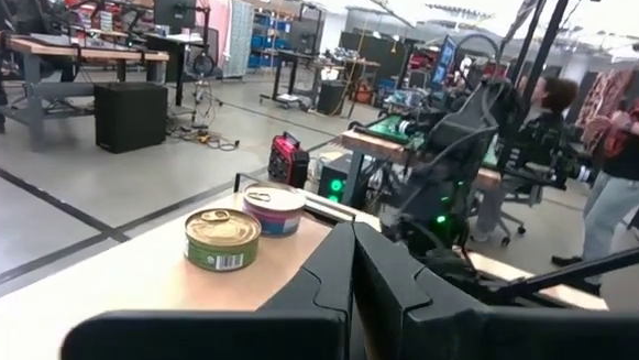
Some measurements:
> The spot at (228, 67) or the spot at (69, 184): which one is farther away from the camera?
the spot at (228, 67)
> Could you estimate how far the spot at (375, 23) is from the camera? Answer in m. Round it.
~4.7 m
> What's the distance between the spot at (228, 67) and the spot at (339, 200)? Answer in m. Round it.
~3.5 m
> Let me know the depth of the spot at (339, 200). Answer in m. Round it.
~2.4 m
> How far apart, point to point, are the spot at (318, 87) and the spot at (374, 193)? Answer in m. Round it.
~2.9 m
